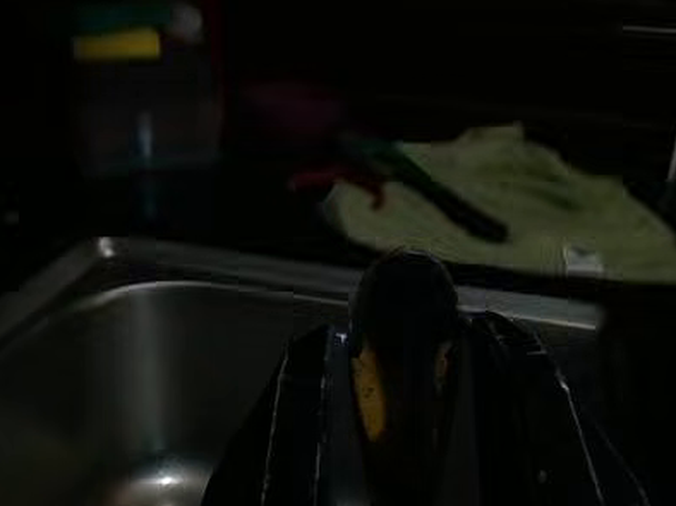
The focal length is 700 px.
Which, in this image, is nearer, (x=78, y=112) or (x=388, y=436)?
(x=388, y=436)

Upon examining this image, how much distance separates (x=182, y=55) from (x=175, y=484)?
35.4cm

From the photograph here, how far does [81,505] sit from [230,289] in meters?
0.182

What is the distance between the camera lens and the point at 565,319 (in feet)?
1.501

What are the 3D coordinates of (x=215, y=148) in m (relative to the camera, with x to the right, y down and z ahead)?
(-0.110, -0.094, 0.633)

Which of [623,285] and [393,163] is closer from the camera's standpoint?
[623,285]

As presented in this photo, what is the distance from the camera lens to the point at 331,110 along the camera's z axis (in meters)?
0.634

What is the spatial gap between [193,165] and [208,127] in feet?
0.119

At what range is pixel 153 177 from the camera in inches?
24.10

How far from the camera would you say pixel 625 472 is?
0.238ft

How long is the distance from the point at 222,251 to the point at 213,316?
0.156 ft

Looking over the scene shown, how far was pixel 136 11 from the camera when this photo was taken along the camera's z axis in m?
0.591

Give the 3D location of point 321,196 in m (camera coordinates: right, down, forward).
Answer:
(-0.013, -0.046, 0.572)

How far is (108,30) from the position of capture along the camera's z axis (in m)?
0.573

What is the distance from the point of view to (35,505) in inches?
17.71

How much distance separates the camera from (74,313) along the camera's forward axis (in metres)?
0.468

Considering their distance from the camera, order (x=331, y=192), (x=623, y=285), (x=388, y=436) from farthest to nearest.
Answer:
(x=331, y=192)
(x=623, y=285)
(x=388, y=436)

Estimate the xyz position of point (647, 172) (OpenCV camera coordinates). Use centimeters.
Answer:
(29.0, -7.6, 65.2)

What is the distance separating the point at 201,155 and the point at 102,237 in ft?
0.466

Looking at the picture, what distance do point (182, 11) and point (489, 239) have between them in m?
0.345

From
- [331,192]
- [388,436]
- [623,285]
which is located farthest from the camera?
[331,192]

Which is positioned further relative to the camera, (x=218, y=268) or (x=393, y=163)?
(x=393, y=163)

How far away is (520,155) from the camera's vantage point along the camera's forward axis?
621 millimetres
